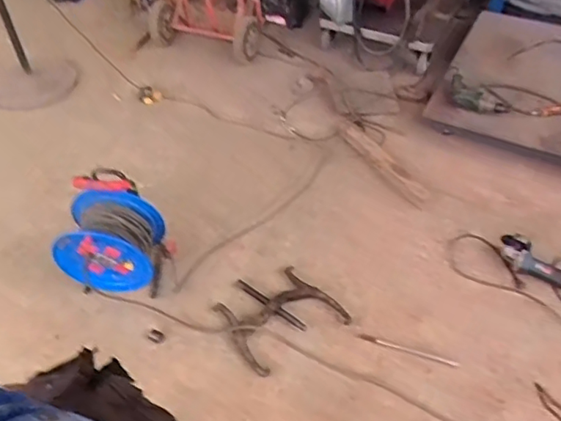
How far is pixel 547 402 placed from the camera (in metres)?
1.651

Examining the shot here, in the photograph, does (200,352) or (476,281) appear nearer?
(200,352)

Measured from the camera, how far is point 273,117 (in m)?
2.942

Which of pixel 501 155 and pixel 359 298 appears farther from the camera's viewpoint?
pixel 501 155

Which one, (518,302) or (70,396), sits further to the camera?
(518,302)

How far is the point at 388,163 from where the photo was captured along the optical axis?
2.579 metres

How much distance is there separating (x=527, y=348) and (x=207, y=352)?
3.463 ft

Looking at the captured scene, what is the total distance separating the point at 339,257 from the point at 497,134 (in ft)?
3.945

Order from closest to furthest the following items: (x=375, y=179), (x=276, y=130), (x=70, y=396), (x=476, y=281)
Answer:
1. (x=70, y=396)
2. (x=476, y=281)
3. (x=375, y=179)
4. (x=276, y=130)

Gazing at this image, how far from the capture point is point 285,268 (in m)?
2.088

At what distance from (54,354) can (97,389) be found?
1281 mm

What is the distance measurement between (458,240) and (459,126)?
0.833 meters

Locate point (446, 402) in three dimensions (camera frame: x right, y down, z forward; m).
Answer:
(0.504, 0.583, 1.669)

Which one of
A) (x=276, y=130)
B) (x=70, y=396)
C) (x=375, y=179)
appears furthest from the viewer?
(x=276, y=130)

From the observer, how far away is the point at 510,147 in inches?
104.79

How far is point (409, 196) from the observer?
2.321 meters

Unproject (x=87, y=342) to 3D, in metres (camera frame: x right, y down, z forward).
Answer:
(-0.635, 0.436, 1.809)

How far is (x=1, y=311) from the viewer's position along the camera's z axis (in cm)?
179.8

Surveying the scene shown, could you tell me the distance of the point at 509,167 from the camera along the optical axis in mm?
2524

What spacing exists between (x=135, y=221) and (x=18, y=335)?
511mm

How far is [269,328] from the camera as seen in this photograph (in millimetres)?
1867

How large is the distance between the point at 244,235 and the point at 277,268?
0.219 meters

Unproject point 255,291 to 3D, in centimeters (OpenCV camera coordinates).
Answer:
(-8.9, 29.0, 196.9)
